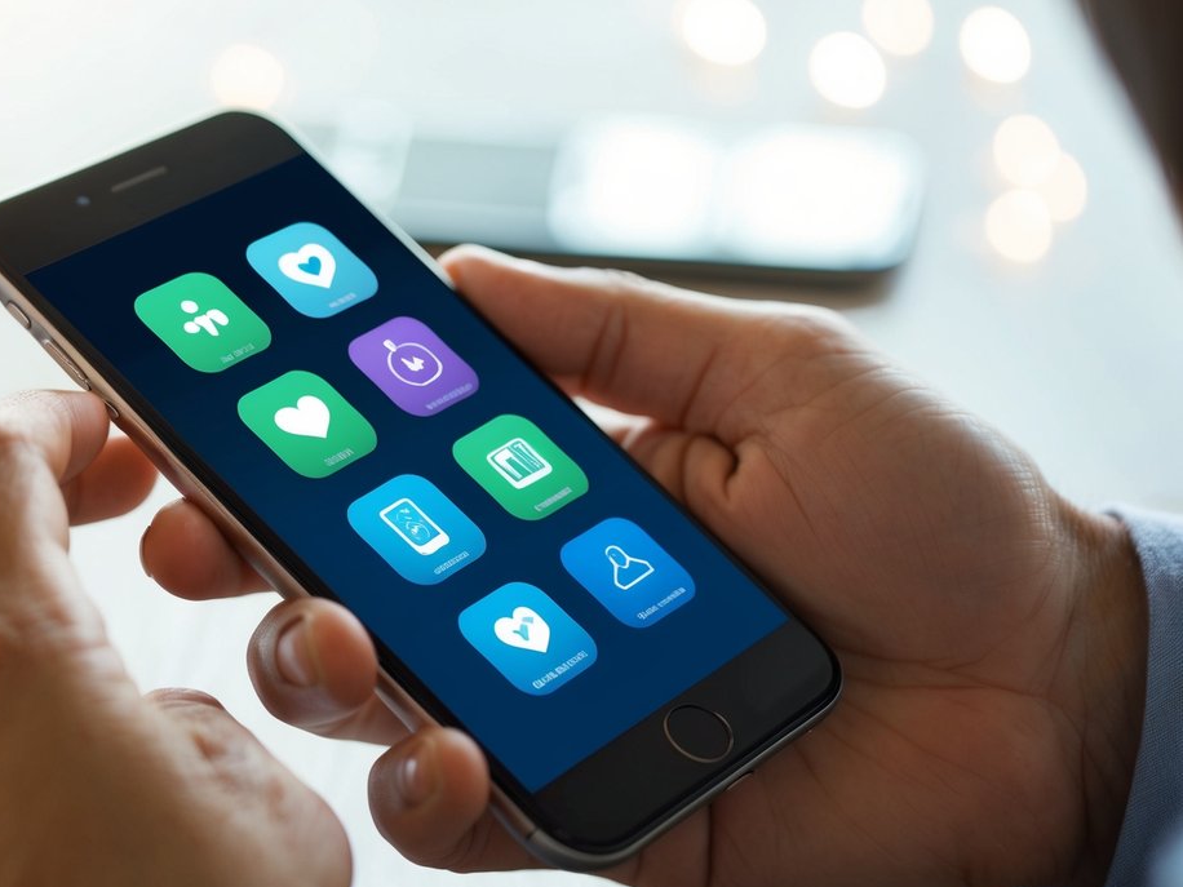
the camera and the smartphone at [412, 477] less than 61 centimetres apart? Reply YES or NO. YES
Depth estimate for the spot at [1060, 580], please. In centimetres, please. 33.8 centimetres or so.
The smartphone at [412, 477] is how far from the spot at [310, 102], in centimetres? It's about 13.8 centimetres.
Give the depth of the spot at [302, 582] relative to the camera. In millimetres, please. The camera is 320 millimetres from the spot at [302, 582].
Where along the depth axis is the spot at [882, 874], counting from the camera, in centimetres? Roughly 32.5 centimetres.
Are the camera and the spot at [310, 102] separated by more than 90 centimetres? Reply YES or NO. NO
